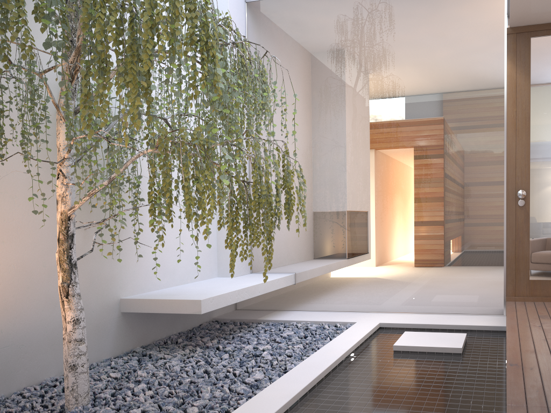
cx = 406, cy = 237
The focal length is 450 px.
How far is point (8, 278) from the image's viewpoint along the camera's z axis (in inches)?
102

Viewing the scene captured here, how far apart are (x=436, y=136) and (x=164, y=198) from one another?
93.0 inches

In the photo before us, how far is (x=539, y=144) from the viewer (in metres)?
4.04

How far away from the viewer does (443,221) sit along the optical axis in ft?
13.9

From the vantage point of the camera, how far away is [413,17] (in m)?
4.23

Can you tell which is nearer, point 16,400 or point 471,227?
point 16,400

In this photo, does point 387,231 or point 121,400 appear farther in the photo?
point 387,231

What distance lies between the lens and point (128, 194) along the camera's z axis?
3418mm

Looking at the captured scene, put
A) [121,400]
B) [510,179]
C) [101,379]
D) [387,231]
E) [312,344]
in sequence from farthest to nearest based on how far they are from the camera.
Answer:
[387,231], [510,179], [312,344], [101,379], [121,400]

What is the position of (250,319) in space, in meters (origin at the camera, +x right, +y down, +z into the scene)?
(-1.44, 0.79, 4.31)

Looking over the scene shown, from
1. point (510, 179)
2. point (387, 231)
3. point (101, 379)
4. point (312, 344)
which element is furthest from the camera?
point (387, 231)

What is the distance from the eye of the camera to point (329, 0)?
4405mm

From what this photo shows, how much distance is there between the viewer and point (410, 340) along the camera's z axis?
3411 mm

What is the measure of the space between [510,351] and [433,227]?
186 cm

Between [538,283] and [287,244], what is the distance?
2.49 metres

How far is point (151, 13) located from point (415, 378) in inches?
88.2

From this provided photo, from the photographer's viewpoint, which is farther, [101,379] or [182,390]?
[101,379]

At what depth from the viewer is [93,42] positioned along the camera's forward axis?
1620mm

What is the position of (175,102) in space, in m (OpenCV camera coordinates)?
(-0.89, -0.52, 1.74)

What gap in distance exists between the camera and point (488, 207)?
4.15m

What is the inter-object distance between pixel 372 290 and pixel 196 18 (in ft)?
10.0

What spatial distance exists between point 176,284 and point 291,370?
5.73 ft

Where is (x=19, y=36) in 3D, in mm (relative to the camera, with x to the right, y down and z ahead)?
(-2264, -1175, 2647)
